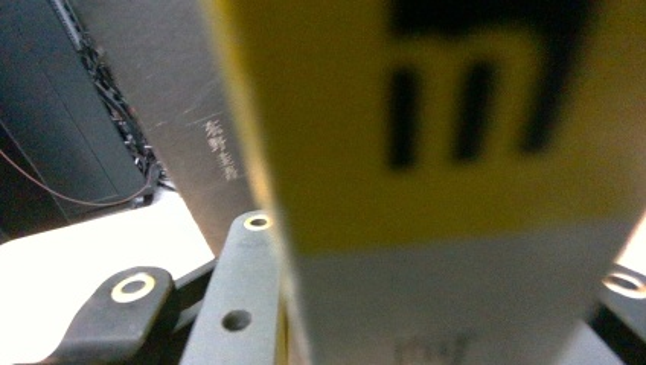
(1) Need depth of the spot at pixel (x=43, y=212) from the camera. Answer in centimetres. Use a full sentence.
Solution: In this image, the depth of the spot at pixel (x=43, y=212) is roughly 126.9 centimetres.
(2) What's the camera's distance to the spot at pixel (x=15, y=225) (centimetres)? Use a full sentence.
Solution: The range from the camera to the spot at pixel (x=15, y=225) is 122.3 centimetres.
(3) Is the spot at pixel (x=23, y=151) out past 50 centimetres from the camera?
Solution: yes
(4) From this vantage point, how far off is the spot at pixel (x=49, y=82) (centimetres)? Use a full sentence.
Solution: The depth of the spot at pixel (x=49, y=82) is 117.2 centimetres.
